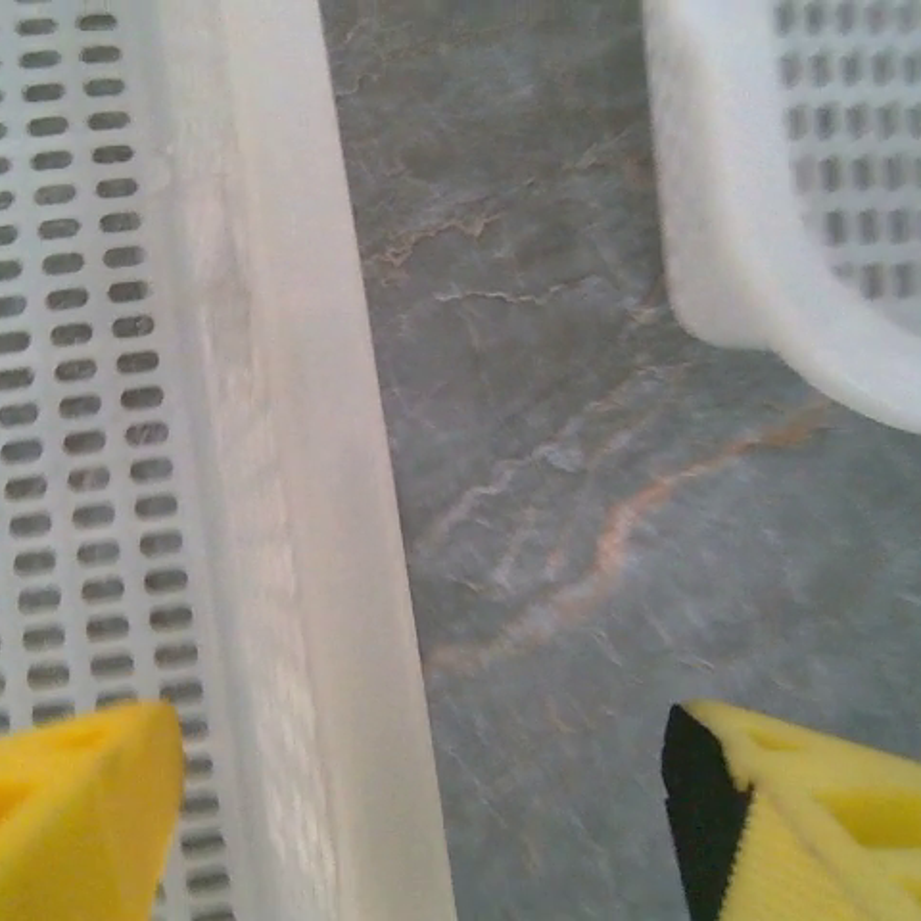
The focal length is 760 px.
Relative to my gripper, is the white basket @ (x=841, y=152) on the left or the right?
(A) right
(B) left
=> A
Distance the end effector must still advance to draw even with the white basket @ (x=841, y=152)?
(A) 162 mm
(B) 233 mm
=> A
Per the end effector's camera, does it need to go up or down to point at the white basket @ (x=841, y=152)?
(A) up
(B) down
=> A
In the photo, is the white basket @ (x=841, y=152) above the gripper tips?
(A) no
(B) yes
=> B
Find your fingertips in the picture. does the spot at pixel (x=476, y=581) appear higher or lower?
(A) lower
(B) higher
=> B
